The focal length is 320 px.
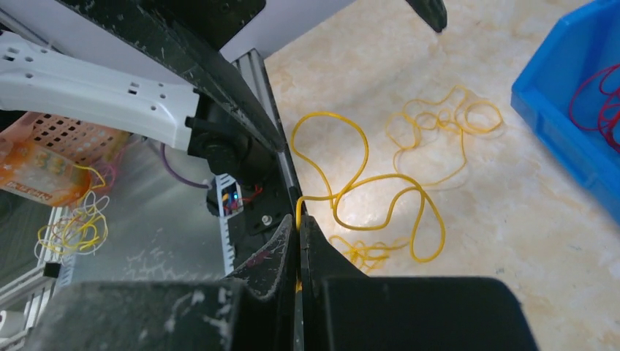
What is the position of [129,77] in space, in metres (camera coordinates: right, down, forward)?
(-0.197, -0.110, 0.341)

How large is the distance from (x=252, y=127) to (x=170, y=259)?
41.4cm

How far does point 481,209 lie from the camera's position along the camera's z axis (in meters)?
0.32

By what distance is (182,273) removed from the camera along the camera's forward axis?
0.46 m

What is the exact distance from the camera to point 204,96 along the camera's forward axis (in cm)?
37.0

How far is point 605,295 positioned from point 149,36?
1.190 feet

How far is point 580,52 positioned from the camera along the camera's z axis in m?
0.28

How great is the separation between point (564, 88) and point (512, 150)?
0.242ft

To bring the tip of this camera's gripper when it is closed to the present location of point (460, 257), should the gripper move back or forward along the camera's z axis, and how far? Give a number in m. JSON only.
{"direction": "forward", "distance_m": 0.164}

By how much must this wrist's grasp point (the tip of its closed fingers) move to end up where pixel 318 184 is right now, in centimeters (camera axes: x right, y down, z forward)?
(1.5, -1.1, 28.3)

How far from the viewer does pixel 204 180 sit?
0.53 m

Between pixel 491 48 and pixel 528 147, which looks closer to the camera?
pixel 528 147

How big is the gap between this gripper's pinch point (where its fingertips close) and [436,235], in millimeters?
233

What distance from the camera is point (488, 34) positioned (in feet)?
1.36

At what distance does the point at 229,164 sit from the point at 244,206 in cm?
8.6

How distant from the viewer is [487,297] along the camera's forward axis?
33mm

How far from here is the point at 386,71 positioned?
18.42 inches

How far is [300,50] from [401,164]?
1.066 ft

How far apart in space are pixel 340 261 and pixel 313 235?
0.03 metres

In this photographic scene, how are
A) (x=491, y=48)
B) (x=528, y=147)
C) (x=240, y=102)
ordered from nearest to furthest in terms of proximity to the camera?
1. (x=240, y=102)
2. (x=528, y=147)
3. (x=491, y=48)

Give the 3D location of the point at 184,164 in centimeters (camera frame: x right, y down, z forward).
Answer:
(-23.1, -2.4, 58.0)

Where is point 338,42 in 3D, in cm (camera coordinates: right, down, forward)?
(4.9, -23.7, 55.0)

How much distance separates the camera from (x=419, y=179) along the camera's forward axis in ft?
1.21

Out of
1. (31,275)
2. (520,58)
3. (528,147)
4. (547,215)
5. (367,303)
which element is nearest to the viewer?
(367,303)

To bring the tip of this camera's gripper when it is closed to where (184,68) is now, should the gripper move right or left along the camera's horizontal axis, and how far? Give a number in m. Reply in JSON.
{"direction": "left", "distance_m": 0.050}

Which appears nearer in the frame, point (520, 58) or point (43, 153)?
point (520, 58)

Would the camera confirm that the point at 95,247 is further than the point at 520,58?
Yes
